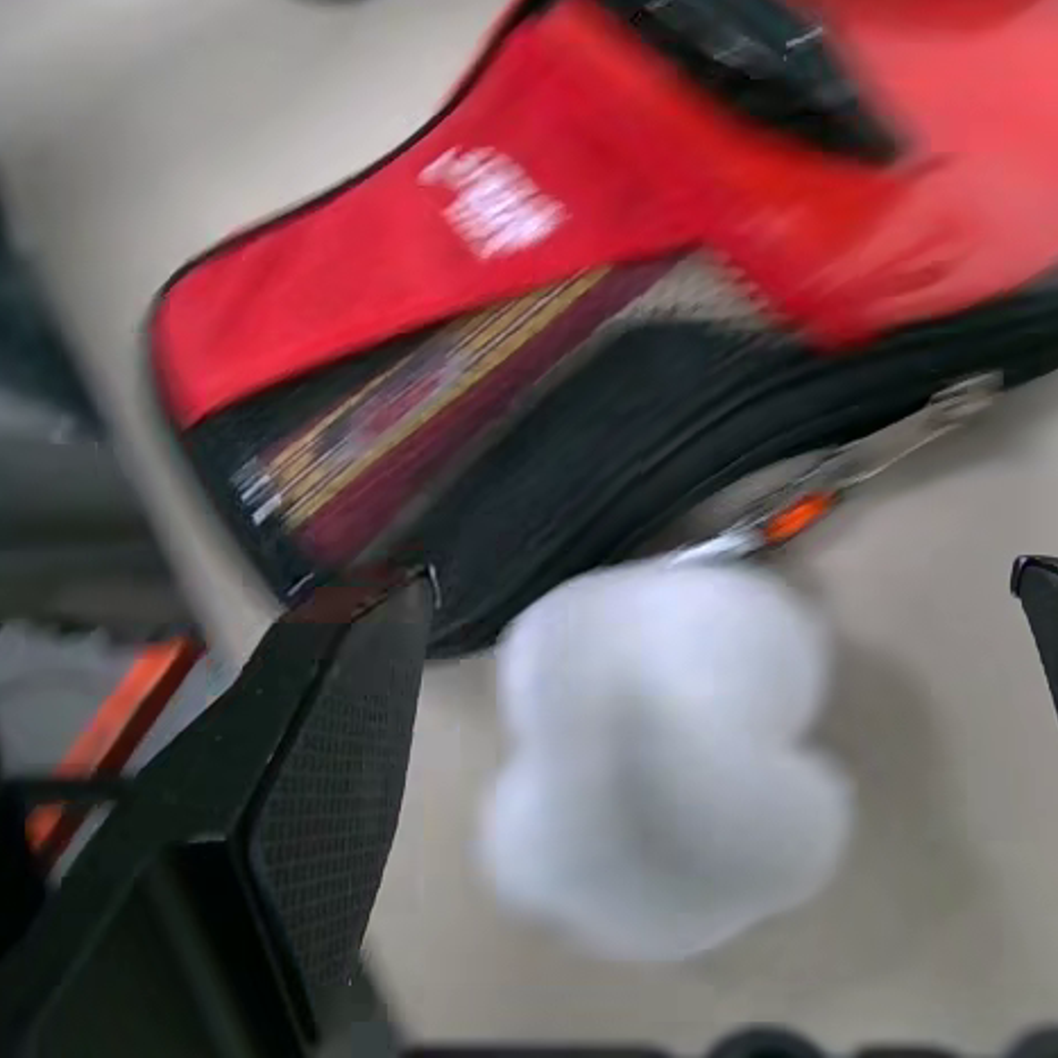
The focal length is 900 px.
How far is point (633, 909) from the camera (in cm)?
13.6
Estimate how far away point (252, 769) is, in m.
0.062
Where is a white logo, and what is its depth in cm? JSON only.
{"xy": [497, 209], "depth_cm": 19.5}
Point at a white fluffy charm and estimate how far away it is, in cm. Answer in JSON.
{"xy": [664, 814], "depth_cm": 13.6}
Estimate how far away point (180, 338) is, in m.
0.196
